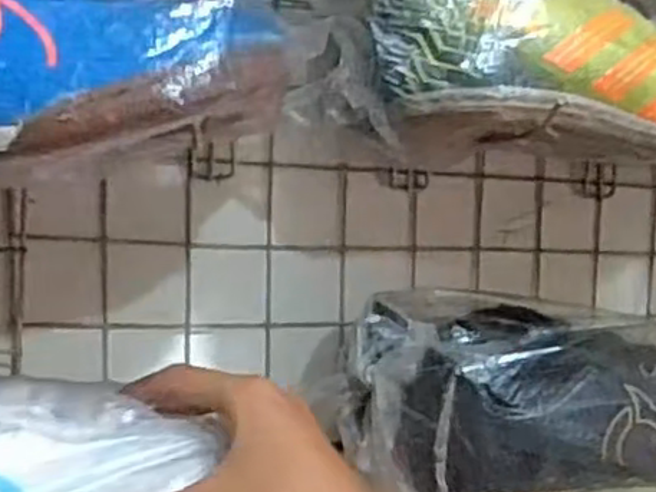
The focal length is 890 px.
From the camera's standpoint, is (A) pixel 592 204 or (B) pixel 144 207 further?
(A) pixel 592 204

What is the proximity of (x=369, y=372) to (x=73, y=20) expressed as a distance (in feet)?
0.783

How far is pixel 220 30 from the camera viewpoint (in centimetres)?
35.1

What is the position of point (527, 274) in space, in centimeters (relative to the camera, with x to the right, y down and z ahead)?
(14.7, 2.1, 63.8)

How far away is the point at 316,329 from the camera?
60.1cm

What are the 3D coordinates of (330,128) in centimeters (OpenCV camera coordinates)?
(0.4, -7.6, 59.1)

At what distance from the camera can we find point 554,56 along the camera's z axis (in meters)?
0.432

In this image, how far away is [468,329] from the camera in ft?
1.742

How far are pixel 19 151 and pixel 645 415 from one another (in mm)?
340

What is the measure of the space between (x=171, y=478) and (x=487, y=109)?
0.229 metres

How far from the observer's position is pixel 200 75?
1.117ft

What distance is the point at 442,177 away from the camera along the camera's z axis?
0.619 meters

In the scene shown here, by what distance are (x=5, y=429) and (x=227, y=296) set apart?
0.214 metres

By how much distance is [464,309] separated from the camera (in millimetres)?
543

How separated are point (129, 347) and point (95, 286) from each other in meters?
0.043

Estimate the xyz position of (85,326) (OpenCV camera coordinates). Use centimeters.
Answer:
(-14.4, 5.0, 56.8)

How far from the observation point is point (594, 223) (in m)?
0.647

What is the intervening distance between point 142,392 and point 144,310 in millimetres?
153

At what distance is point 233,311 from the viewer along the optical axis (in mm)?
589
